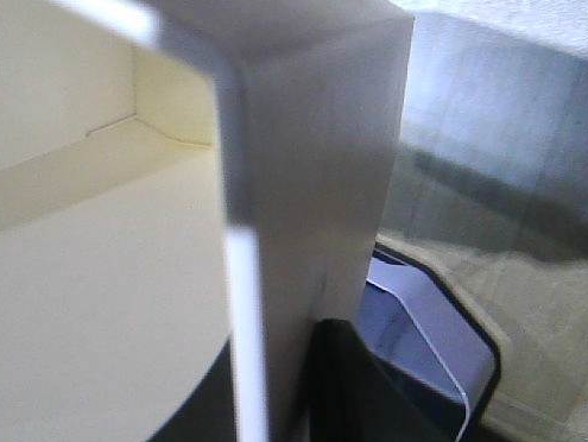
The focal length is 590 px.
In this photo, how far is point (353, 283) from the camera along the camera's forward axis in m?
0.18

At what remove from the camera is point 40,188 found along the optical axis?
41.3cm

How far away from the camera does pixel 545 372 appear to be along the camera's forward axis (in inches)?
31.28

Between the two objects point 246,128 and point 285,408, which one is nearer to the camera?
point 246,128

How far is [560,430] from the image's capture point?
2.631 ft

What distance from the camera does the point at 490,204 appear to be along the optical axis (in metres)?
0.78

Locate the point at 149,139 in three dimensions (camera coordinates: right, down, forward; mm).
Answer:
(-129, -73, 527)

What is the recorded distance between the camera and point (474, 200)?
0.79 m

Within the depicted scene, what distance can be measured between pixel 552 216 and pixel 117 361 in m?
0.64

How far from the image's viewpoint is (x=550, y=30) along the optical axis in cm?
69.6

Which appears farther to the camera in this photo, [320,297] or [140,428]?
[140,428]

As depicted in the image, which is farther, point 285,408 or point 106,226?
point 106,226

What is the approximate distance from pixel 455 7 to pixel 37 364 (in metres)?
0.65

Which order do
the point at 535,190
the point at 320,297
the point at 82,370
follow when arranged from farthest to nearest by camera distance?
the point at 535,190
the point at 82,370
the point at 320,297

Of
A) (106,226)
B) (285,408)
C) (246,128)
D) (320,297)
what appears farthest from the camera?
(106,226)

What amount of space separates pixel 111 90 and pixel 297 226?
0.45 metres

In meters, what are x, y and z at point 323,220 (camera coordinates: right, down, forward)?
(0.006, 0.000, 0.115)

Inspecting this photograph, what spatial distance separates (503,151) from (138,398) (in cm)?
62.7

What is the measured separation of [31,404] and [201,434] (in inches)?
7.57

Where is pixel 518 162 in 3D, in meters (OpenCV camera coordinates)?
(0.285, -0.074, 0.754)

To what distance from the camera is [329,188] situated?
0.11 meters

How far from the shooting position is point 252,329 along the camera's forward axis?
0.290ft

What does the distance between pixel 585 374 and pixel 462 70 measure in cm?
42.2
